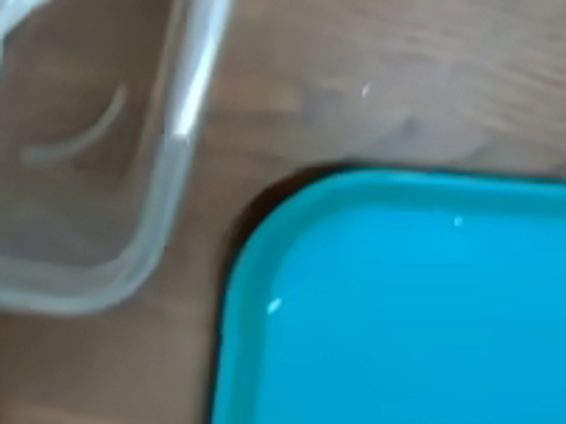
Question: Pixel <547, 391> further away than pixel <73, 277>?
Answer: yes

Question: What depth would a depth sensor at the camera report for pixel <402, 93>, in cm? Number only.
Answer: 30.5

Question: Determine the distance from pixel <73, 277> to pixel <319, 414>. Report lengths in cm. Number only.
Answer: 13.7

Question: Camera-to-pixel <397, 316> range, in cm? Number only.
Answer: 31.5

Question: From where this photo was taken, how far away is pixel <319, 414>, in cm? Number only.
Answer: 31.8

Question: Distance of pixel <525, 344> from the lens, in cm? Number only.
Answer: 32.1

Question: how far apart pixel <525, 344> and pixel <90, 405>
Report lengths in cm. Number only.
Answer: 14.9

